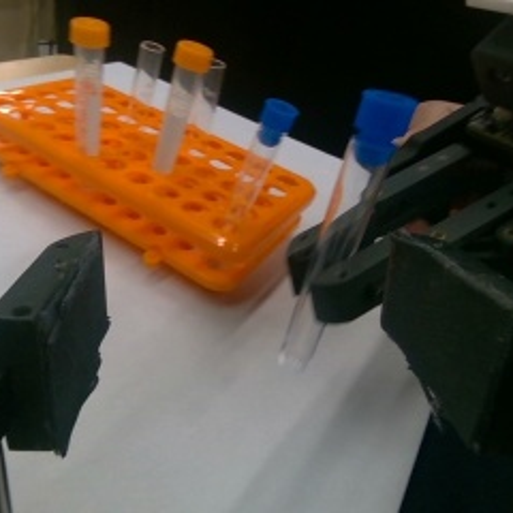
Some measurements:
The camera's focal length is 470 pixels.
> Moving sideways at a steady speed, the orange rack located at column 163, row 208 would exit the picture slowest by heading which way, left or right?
Right.
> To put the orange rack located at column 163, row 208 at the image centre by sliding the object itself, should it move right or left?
Right.
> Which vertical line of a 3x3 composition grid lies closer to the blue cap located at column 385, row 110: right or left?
Right.
